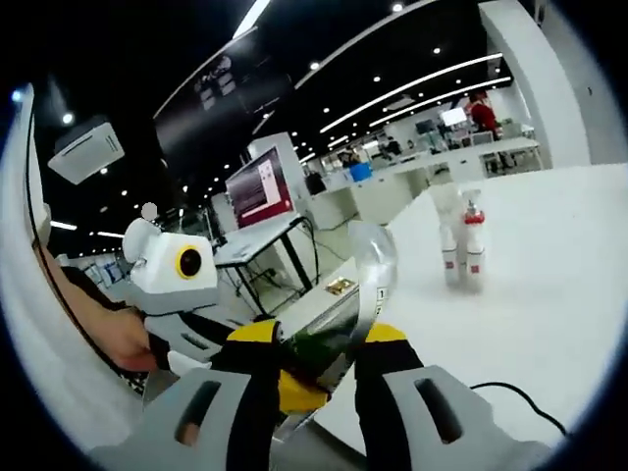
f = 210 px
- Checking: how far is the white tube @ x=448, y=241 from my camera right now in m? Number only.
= 0.30
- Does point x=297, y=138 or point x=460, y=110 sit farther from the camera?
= point x=297, y=138
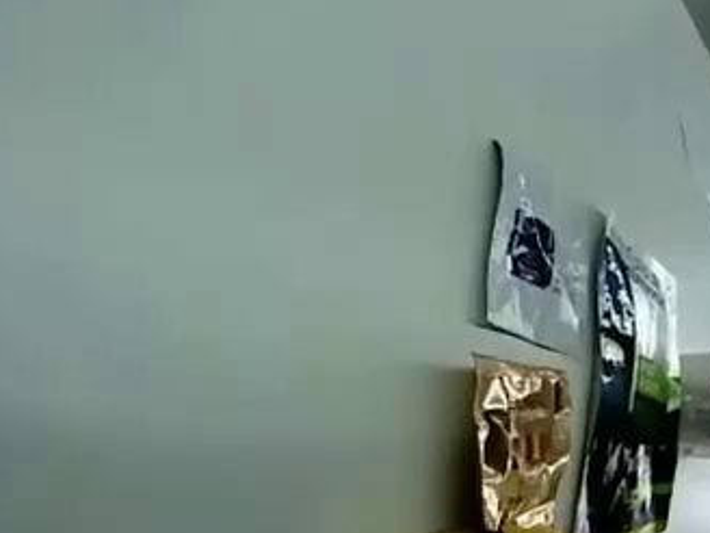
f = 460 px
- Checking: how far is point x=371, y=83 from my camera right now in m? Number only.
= 0.12
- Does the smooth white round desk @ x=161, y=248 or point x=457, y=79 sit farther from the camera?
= point x=457, y=79
